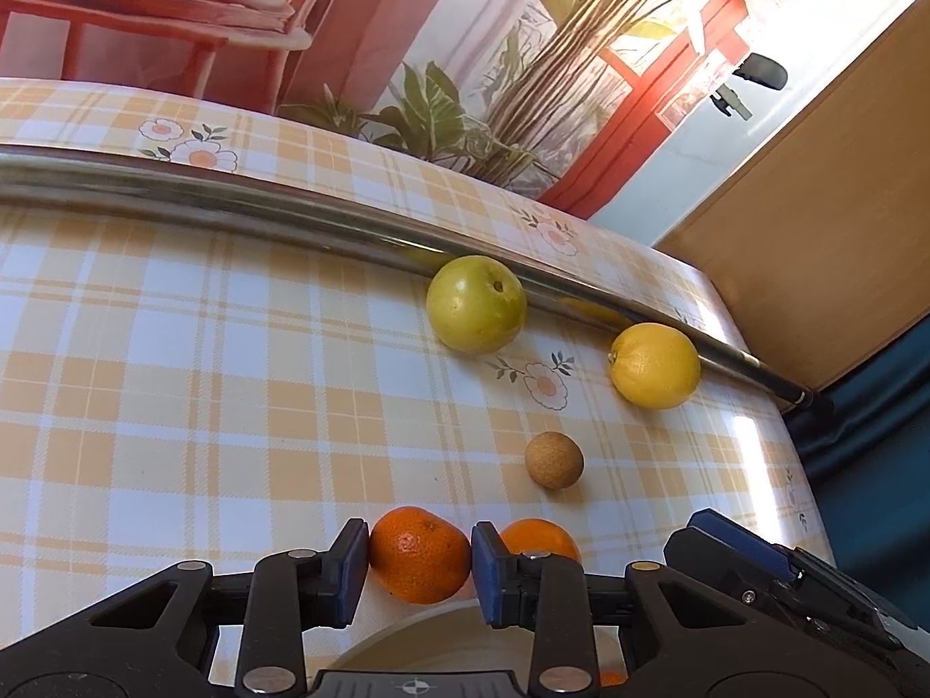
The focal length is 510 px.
### Viewing this photo on a small screen that starts at the top and scrolls down, which of the small brown round fruit at pixel (554, 460) or the green round fruit at pixel (475, 304) comes into view first?
A. the small brown round fruit
B. the green round fruit
B

### A vertical partition drawn in the image halfway between the yellow citrus at pixel (655, 366) and the green round fruit at pixel (475, 304) splits the picture in two. Which part holds the green round fruit at pixel (475, 304): right or left?
A. left
B. right
A

### Reading the image from its right edge, does the green round fruit at pixel (475, 304) come later than the long metal telescopic pole at pixel (225, 194)?
A. yes
B. no
B

### If a loop walks image rows from top to bottom, which of the long metal telescopic pole at pixel (225, 194) or the green round fruit at pixel (475, 304) does it hit first?
A. the long metal telescopic pole
B. the green round fruit
A

### If pixel rows were numbered from the bottom of the photo upward, which of the small brown round fruit at pixel (554, 460) or the orange mandarin at pixel (420, 573) would sit on a higher-numbered row?
A. the orange mandarin
B. the small brown round fruit
B

### If the photo were rotated a quarter turn counterclockwise, would the yellow citrus at pixel (655, 366) end up nearer the bottom or top?
A. bottom
B. top
B

